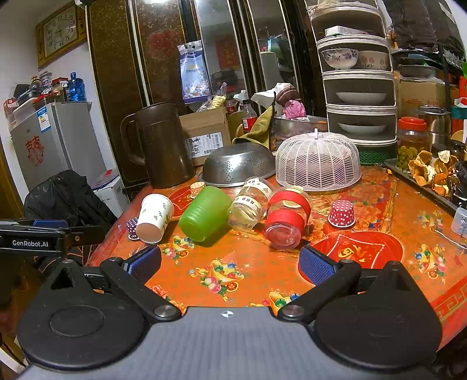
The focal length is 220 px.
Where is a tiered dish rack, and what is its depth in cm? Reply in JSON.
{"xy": [359, 73], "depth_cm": 42.5}
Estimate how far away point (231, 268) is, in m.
0.31
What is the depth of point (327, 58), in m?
0.47
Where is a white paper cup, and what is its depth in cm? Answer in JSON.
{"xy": [153, 218], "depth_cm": 37.6}
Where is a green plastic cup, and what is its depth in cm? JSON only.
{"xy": [205, 213], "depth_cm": 35.8}
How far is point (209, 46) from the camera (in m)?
1.03
